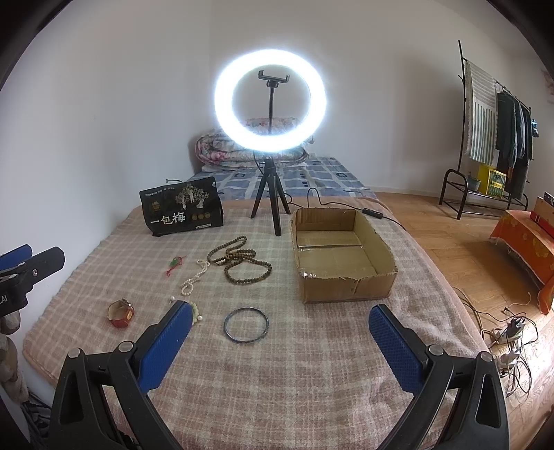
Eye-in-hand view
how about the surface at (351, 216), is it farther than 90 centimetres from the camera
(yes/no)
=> no
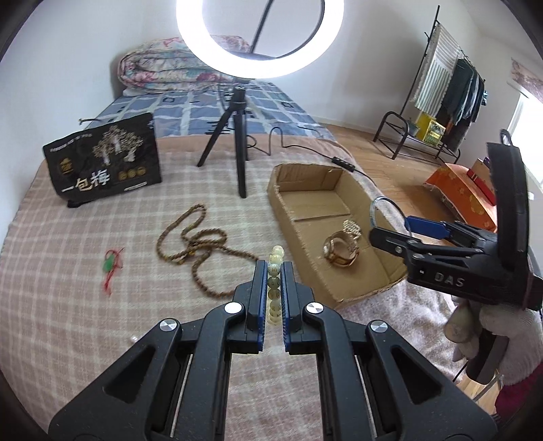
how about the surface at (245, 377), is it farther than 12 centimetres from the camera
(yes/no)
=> yes
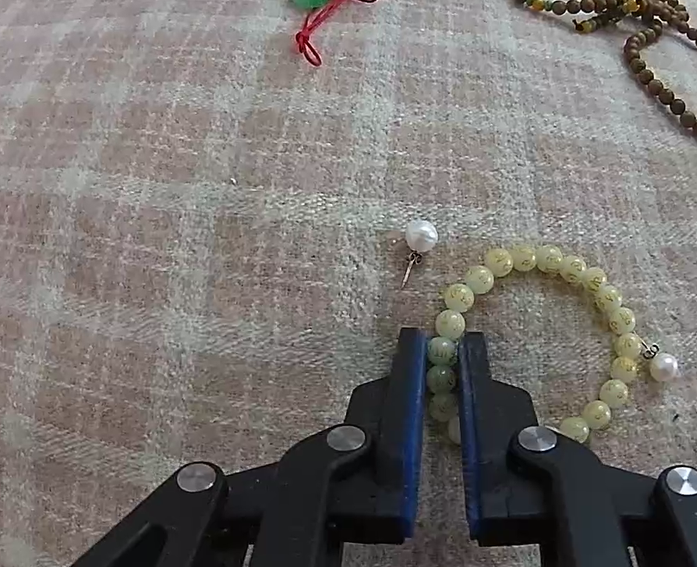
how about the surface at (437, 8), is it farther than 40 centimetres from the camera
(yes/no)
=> no
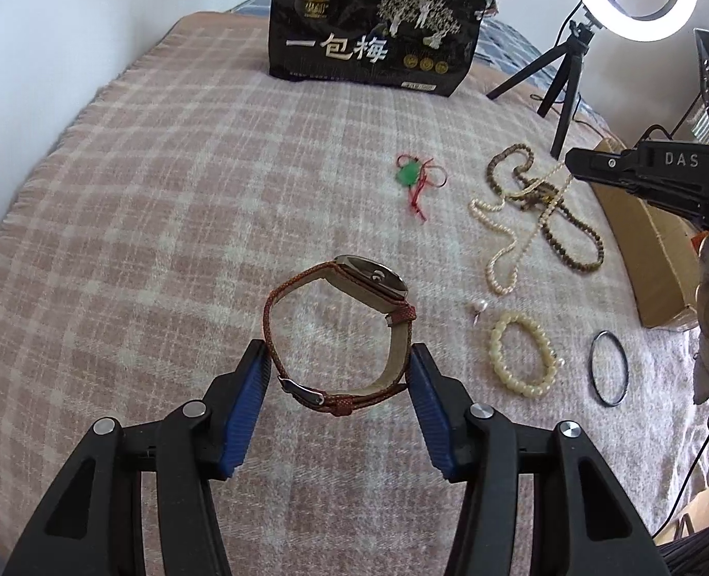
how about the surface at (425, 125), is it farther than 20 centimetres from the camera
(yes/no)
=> yes
